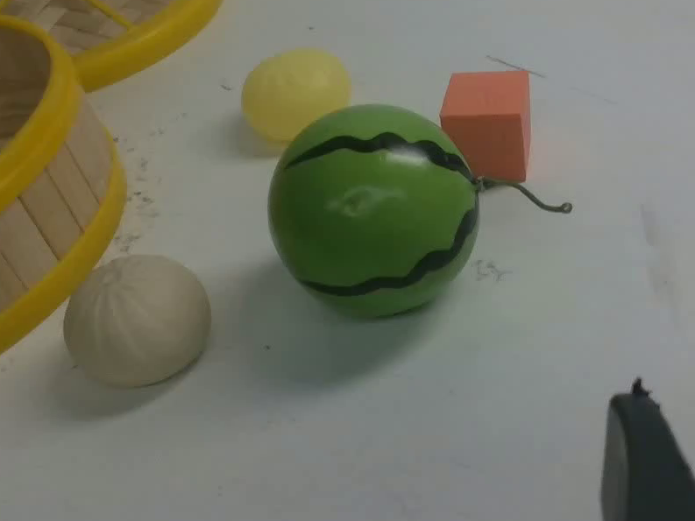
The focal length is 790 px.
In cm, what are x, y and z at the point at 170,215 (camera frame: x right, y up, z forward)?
(-8.4, 2.1, 38.8)

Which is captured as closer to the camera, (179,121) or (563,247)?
(563,247)

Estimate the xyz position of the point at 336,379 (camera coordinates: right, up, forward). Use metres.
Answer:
(-0.004, -0.043, 0.290)

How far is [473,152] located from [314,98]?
9.0 centimetres

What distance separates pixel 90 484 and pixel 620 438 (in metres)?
0.224

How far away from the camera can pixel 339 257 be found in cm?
26.7

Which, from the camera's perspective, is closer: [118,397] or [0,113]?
[118,397]

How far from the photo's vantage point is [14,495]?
28.1 cm

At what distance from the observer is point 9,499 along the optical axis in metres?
0.280

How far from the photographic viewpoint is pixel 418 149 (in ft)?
0.882

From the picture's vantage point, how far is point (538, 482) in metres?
0.246

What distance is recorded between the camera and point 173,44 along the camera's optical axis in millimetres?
506

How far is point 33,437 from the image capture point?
0.299 metres

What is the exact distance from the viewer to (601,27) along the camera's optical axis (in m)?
0.422

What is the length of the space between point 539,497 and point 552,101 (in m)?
0.216

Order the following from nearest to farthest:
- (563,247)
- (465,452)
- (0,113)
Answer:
(465,452), (563,247), (0,113)

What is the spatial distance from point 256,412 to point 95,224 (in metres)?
0.136

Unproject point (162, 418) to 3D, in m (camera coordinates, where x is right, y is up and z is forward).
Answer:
(-0.066, -0.057, 0.294)

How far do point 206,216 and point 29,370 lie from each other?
0.340 feet

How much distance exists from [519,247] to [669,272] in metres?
0.060

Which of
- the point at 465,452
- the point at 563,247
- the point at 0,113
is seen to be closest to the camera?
the point at 465,452

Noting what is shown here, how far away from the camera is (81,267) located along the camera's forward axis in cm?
36.3

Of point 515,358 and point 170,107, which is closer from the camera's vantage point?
point 515,358
